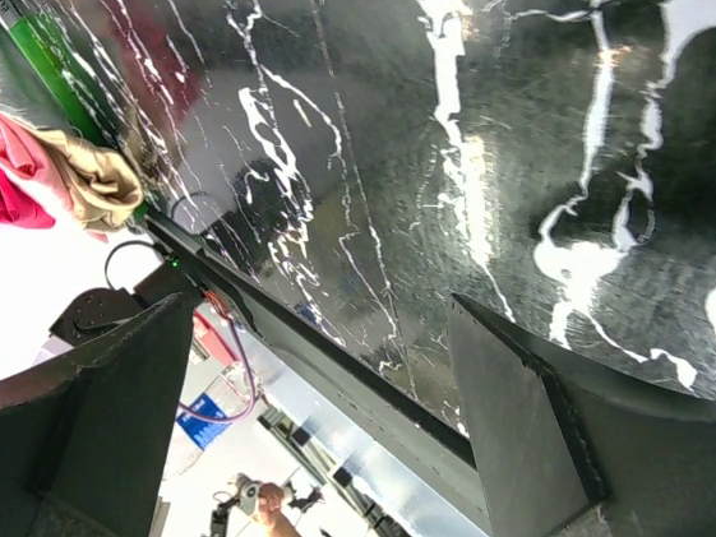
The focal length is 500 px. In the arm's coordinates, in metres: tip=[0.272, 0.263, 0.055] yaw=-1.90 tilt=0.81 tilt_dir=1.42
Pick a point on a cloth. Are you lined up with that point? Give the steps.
Cloth: pixel (105, 190)
Spot straight below the gripper: (416, 212)
Error right in the picture ≈ -0.317 m
Error up in the picture ≈ -0.246 m (measured parallel to the ground, though from here the point appears above the landing spot)
Picture right, in the arm's axes = (cos(yaw), sin(yaw)) = (cos(-1.90), sin(-1.90)) = (-0.323, -0.946)
Picture up, in the arm's axes = (-sin(yaw), cos(yaw)) = (0.946, -0.323)
Move = error right * picture right + error up * picture up = -0.317 * (-0.323, -0.946) + (-0.246) * (0.946, -0.323) = (-0.130, 0.379) m
Target = tip + move = (0.272, 0.263) + (-0.130, 0.379) = (0.142, 0.642) m
Distance to move = sqrt((-0.130)^2 + 0.379^2) = 0.401 m
Lined up (within 0.02 m)? 0.401 >= 0.02, so no
